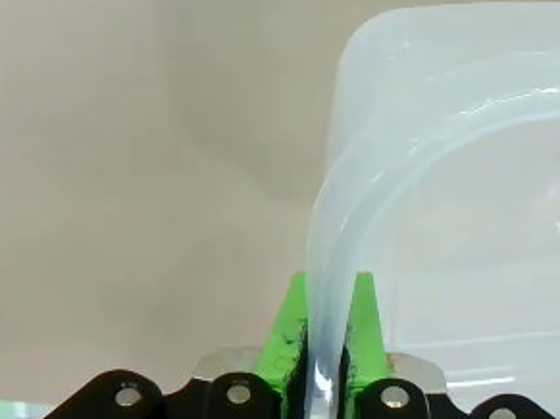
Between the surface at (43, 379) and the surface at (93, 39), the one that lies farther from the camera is the surface at (43, 379).
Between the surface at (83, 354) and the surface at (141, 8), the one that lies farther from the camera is the surface at (83, 354).
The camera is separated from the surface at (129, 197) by 32.2cm.
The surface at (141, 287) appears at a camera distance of 34.2cm.
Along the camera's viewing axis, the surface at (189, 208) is 32.7cm out.
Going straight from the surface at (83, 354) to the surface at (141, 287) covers 5.4cm.
